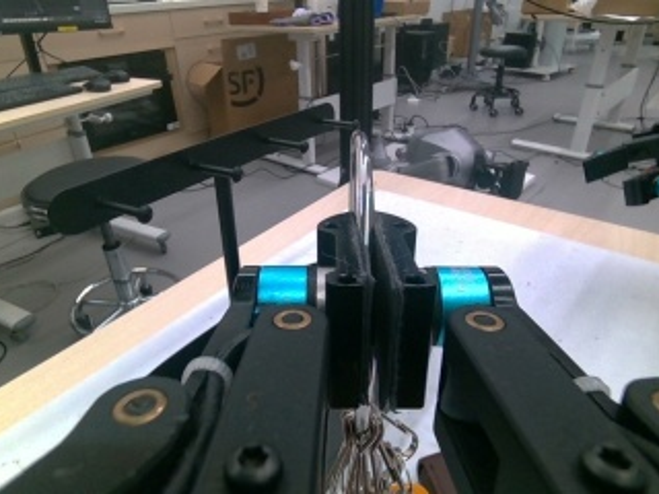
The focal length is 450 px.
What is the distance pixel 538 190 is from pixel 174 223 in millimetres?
1769

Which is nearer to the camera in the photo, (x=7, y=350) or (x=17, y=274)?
(x=7, y=350)

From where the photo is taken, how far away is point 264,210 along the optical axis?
6.909 feet

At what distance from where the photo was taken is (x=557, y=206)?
6.773 feet

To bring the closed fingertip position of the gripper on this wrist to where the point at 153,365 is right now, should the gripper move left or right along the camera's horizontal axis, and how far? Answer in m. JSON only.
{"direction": "left", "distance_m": 0.162}

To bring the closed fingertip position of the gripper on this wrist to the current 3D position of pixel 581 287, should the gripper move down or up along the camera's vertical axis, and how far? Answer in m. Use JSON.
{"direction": "down", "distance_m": 0.034}

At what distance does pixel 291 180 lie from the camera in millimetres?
2419

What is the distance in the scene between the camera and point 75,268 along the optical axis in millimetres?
1686

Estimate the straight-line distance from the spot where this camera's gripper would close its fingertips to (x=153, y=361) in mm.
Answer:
337

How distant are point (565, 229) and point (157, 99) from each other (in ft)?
8.422

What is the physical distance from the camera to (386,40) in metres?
2.751

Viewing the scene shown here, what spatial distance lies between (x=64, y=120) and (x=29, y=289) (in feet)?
2.109

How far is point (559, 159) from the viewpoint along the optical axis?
8.505 feet

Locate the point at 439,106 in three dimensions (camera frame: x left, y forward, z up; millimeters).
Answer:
(-882, 3589, 1131)

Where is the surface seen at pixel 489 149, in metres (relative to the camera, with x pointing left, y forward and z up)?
(-0.959, 2.696, 0.589)

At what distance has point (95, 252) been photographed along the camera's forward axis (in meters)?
1.782

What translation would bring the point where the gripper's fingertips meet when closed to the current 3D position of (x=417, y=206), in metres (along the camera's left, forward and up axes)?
(-0.116, 0.522, 0.064)

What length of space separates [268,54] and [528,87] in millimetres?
2721

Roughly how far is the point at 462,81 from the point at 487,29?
68.6cm

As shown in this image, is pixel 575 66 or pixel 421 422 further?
pixel 575 66

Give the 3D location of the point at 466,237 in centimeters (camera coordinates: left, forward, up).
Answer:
(-17.0, 55.7, 1.1)

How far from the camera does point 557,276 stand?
1.579 ft

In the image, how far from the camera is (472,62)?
428.9cm

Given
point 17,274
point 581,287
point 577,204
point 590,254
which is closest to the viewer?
point 581,287

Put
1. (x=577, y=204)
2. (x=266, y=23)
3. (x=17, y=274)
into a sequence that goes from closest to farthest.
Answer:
(x=17, y=274)
(x=577, y=204)
(x=266, y=23)

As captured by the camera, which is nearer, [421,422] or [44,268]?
[421,422]

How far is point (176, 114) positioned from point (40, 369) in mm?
2558
